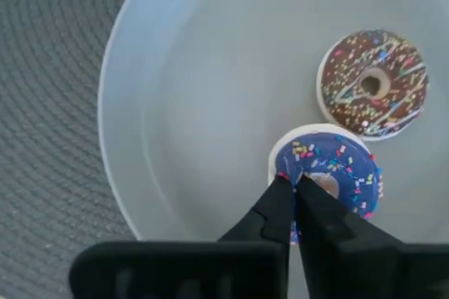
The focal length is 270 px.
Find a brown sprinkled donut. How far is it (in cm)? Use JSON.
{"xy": [372, 75], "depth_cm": 11.4}
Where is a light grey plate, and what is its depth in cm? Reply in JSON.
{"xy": [207, 90], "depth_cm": 13.4}
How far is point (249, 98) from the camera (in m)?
0.14
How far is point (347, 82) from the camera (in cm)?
11.4
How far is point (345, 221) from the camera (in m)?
0.07
